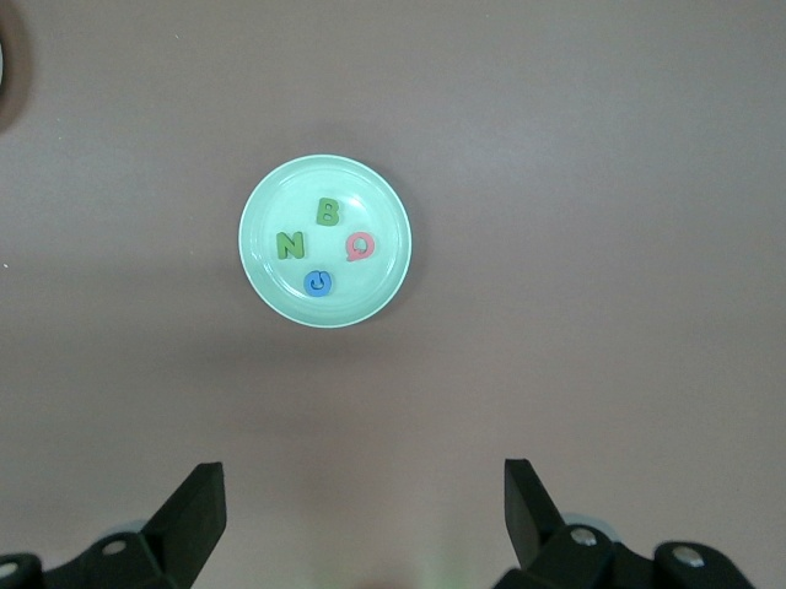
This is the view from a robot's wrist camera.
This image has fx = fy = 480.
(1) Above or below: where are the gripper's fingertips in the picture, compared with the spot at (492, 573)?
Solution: above
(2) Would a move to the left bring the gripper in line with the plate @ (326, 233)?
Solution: yep
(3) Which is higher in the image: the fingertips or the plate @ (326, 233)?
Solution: the plate @ (326, 233)
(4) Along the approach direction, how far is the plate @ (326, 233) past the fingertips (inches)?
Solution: 16.3 in
